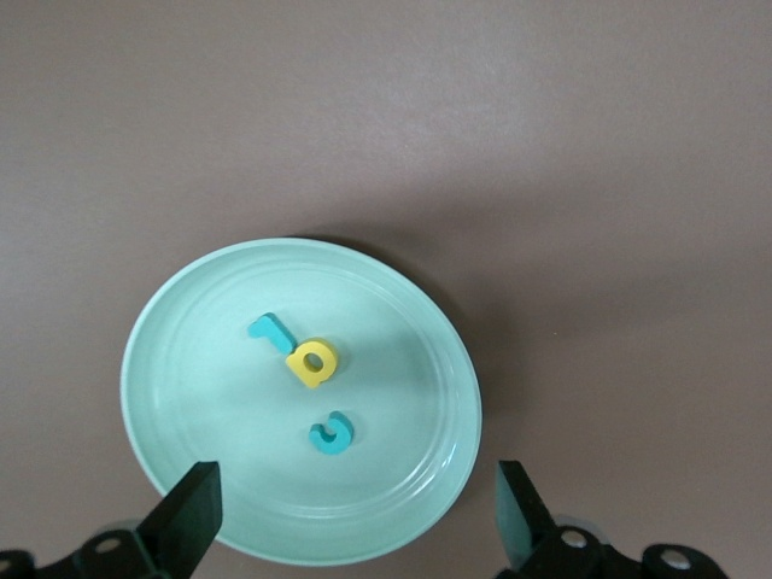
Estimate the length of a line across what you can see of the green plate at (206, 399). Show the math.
Real size ≈ 19.7 cm
Edges: (162, 286), (442, 515)
Size in pixels = √((442 - 162)² + (515 - 286)²) = 362 px
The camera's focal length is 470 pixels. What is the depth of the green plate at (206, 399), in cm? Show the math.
Depth = focal length · real size / size in pixels = 470 · 19.7 / 362 = 25.6 cm
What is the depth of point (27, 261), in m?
0.264
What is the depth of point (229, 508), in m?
0.281
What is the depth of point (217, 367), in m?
0.266
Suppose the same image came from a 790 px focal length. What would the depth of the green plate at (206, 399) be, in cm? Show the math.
Depth = focal length · real size / size in pixels = 790 · 19.7 / 362 = 43.0 cm
